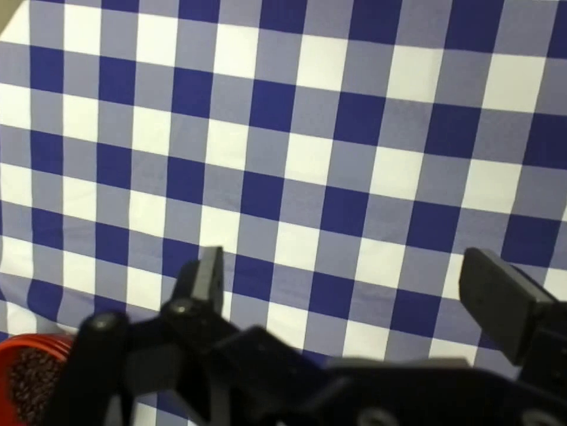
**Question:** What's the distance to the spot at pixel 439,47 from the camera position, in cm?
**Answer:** I'd say 37.8 cm.

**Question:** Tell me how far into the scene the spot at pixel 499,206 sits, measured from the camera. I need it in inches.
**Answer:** Depth: 15.7 in.

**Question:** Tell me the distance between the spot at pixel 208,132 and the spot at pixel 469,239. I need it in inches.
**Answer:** Somewhere around 10.6 in.

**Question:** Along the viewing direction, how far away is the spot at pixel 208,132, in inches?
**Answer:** About 16.8 in from the camera.

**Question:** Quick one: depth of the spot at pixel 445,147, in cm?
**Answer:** 39.4 cm, roughly.

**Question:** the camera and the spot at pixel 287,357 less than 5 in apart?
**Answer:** Yes.

